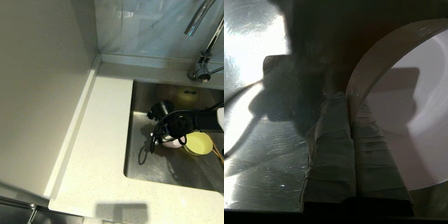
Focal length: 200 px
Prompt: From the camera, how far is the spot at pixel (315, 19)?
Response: Its depth is about 14.8 centimetres.

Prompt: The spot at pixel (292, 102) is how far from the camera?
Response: Depth: 16.9 centimetres.

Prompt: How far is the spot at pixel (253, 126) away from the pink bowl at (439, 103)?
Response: It comes to 16.8 centimetres.

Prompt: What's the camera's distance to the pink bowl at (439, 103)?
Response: 18.9 centimetres from the camera.

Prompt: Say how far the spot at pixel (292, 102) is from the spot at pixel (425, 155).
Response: Looks like 13.1 centimetres.

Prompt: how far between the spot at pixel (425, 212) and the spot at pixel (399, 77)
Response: The distance is about 19.5 centimetres.

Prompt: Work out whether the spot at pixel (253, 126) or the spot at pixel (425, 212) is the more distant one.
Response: The spot at pixel (425, 212), I'd say.

